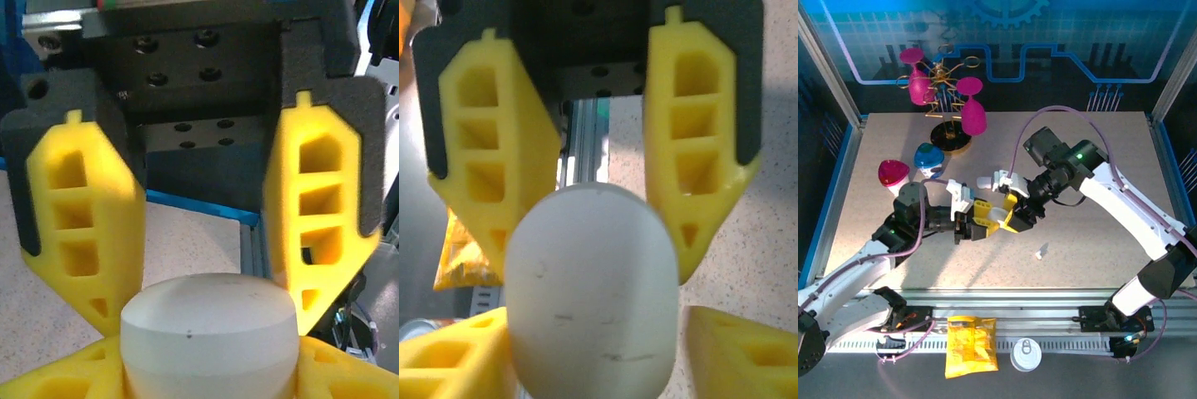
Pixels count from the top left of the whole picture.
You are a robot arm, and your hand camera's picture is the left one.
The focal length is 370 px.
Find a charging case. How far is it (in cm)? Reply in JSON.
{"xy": [208, 397], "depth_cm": 6.5}
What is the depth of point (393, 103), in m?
0.321
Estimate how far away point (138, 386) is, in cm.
7.0
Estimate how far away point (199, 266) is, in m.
0.572
